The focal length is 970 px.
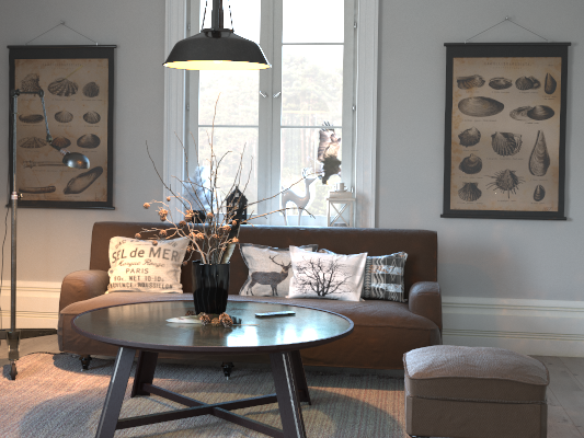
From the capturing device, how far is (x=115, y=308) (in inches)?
189

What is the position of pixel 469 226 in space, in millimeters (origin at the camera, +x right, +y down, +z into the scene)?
(1154, 44, 6432)

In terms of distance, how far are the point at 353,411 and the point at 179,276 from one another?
1536 mm

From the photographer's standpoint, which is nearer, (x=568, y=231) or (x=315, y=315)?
(x=315, y=315)

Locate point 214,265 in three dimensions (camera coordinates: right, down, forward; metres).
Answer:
(-0.36, 0.21, 4.42)

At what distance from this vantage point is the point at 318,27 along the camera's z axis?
650 centimetres

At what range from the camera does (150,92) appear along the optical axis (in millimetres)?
6600

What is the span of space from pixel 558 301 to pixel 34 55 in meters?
3.88

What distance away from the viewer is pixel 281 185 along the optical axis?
21.6ft

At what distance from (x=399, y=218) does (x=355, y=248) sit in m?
0.69

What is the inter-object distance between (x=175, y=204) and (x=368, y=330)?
197 cm

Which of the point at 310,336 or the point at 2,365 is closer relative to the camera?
the point at 310,336

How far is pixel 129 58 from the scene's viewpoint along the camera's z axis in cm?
660

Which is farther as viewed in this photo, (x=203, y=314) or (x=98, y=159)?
(x=98, y=159)

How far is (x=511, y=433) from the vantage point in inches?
153

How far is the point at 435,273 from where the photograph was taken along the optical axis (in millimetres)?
5856

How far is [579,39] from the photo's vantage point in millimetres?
6292

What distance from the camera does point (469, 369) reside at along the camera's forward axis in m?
3.91

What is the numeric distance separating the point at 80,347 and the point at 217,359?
0.78 meters

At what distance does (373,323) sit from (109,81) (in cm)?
264

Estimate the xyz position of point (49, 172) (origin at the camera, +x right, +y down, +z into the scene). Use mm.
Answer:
(-1687, -323, 6674)

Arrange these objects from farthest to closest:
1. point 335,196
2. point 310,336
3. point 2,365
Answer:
1. point 335,196
2. point 2,365
3. point 310,336

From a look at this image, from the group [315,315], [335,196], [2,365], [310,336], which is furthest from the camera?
[335,196]
